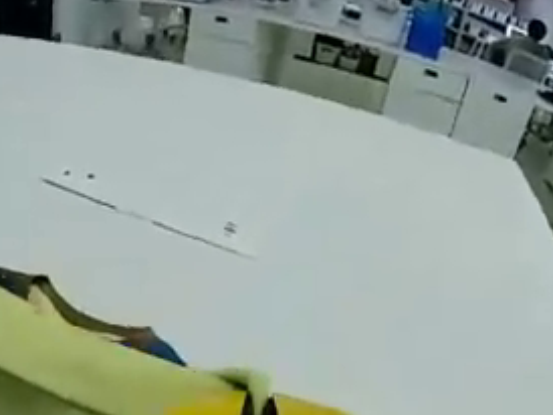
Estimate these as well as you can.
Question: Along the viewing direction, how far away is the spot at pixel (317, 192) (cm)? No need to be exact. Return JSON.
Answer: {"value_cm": 59}

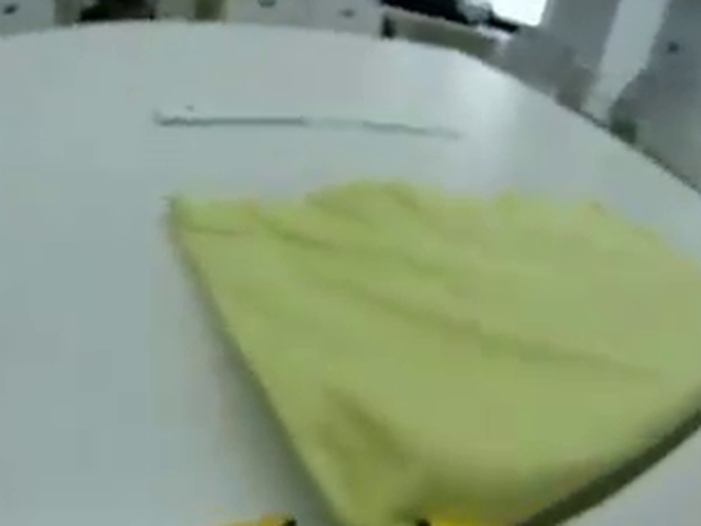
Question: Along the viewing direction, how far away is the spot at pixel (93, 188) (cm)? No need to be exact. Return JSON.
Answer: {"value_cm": 25}

